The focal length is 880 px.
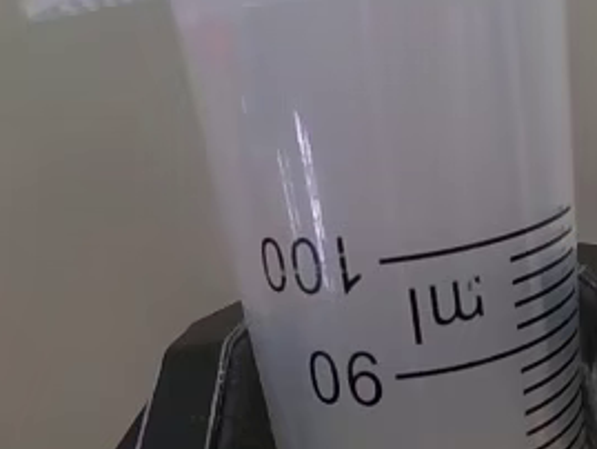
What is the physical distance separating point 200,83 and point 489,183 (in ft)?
0.086

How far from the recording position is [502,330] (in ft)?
0.244

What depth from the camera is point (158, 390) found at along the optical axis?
74 mm

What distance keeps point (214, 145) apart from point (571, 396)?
1.56 inches

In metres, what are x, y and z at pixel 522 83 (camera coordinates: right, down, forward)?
(0.019, -0.012, 0.074)

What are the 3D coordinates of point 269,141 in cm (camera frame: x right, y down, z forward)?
(-0.2, -0.7, 7.4)

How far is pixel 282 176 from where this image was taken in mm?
73

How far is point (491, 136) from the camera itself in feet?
0.239

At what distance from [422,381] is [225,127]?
0.090 ft

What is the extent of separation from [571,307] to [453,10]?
29 millimetres

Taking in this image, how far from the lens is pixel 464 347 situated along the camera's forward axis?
74mm

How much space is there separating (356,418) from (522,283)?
0.061ft

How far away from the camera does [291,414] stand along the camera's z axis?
0.079m

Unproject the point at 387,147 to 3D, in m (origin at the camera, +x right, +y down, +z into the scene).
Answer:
(0.007, -0.006, 0.072)

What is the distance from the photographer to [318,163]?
0.072 meters

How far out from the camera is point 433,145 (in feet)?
0.236

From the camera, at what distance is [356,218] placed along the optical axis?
0.072 meters
